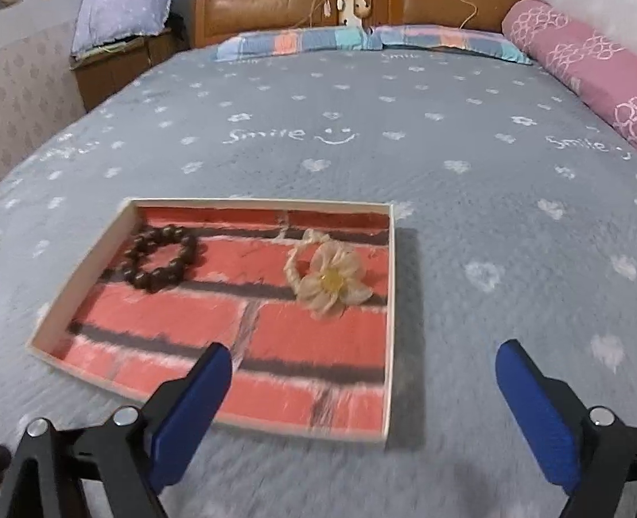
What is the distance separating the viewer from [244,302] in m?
0.32

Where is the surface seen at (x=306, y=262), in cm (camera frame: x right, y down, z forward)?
(-1.2, 0.3, 34.6)

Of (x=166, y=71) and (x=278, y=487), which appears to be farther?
(x=166, y=71)

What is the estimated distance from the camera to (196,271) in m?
0.35

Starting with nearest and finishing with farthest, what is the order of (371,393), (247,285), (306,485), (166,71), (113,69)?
1. (306,485)
2. (371,393)
3. (247,285)
4. (166,71)
5. (113,69)

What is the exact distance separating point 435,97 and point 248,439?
2.509 ft

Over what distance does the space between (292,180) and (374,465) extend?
14.38 inches

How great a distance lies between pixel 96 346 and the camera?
0.29m

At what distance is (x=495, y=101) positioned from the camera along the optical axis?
0.69 metres

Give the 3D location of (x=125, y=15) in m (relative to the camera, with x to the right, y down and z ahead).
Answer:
(-1.053, -1.223, 1.308)

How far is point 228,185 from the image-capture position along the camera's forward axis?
1.562 ft

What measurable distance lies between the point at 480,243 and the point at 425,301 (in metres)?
0.10

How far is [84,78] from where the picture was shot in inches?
59.34

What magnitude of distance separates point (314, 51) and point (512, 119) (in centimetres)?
86.3

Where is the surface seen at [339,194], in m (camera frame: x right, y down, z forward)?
(0.025, -0.080, 0.435)

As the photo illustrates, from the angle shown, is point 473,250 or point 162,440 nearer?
point 162,440

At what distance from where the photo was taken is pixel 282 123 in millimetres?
637

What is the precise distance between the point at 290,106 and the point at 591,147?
2.062 ft

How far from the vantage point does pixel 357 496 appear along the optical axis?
7.48 inches

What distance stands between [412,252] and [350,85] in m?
0.63

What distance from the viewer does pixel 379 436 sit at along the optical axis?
189 mm

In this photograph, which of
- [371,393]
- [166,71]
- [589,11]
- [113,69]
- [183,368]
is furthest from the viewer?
[113,69]

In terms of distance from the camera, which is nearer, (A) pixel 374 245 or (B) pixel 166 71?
(A) pixel 374 245
